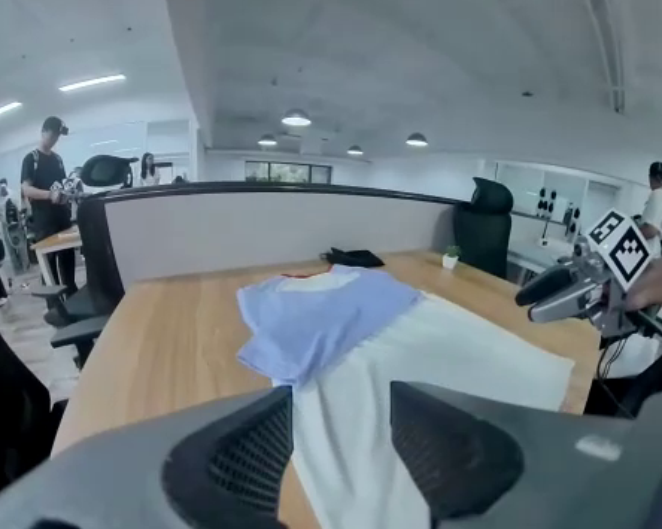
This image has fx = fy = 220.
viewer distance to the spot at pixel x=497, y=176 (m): 4.976
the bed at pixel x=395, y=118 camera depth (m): Can't see any bed.
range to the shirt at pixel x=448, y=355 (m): 0.354
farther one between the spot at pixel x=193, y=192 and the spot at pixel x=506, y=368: spot at pixel x=193, y=192
